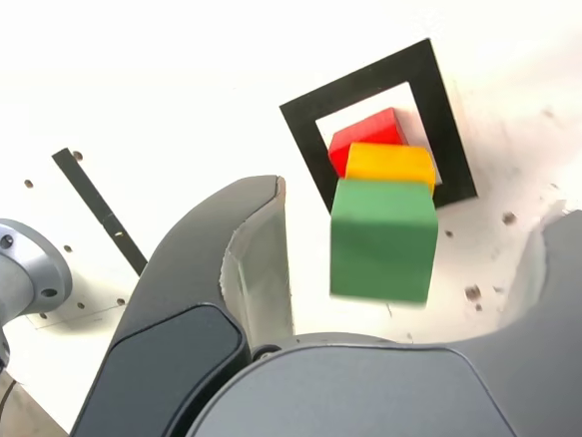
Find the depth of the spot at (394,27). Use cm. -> approx. 22.1 centimetres
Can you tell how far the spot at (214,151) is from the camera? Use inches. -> approx. 11.0 inches
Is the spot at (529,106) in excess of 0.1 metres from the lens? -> yes
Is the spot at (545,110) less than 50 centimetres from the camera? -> yes
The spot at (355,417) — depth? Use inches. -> approx. 2.0 inches
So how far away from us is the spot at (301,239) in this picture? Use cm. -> approx. 30.1 centimetres
